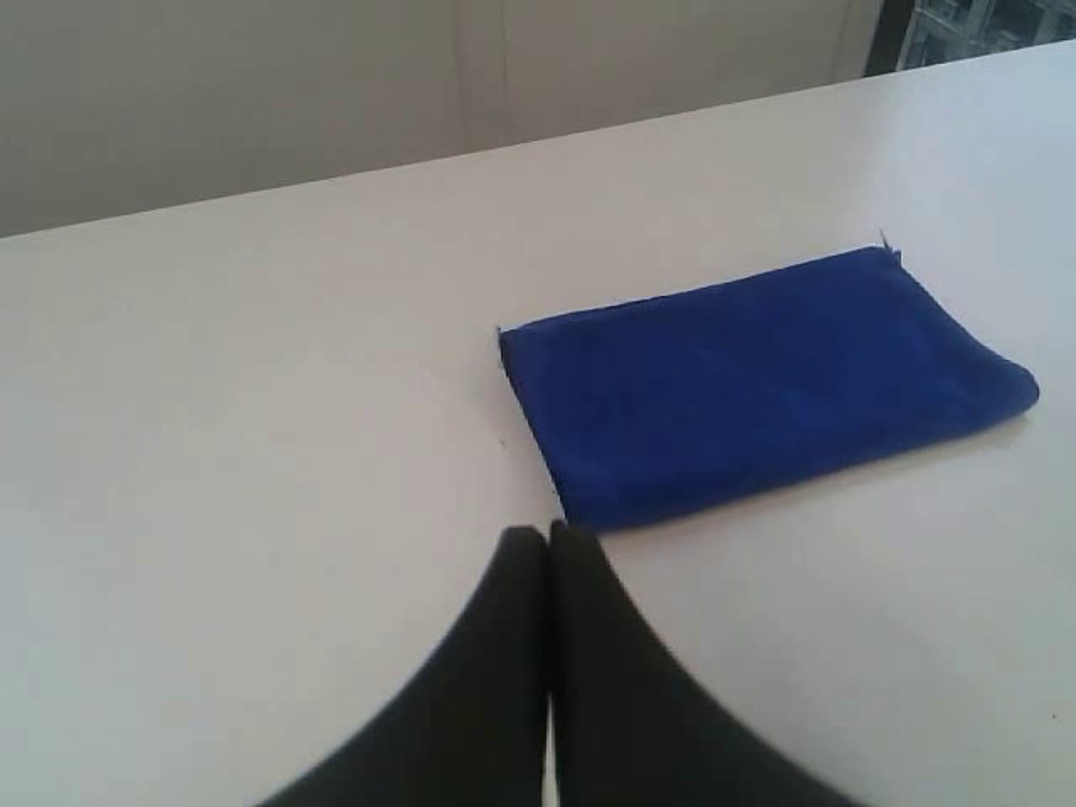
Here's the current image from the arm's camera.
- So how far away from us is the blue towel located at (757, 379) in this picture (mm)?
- I'd estimate 508 millimetres.
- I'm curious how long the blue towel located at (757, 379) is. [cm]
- 28.5 centimetres or so.
